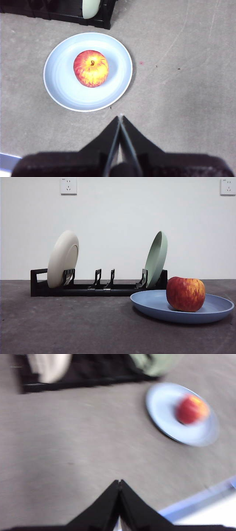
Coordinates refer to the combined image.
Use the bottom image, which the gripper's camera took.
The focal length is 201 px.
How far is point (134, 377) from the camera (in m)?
0.569
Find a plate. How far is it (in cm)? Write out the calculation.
Pixel: (165, 410)
Edges: (146, 394), (218, 435)
Size in pixels = sqrt((218 - 146)**2 + (435 - 394)**2) = 83 px
Real size ~ 23.2 cm
Depth = focal length * real size / size in pixels = 201 * 23.2 / 83 = 56.2 cm
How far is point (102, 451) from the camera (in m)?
0.450
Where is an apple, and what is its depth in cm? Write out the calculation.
Pixel: (191, 409)
Edges: (180, 400), (201, 421)
Size in pixels = sqrt((201 - 180)**2 + (421 - 400)**2) = 30 px
Real size ~ 7.5 cm
Depth = focal length * real size / size in pixels = 201 * 7.5 / 30 = 50.2 cm
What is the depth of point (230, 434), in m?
0.582
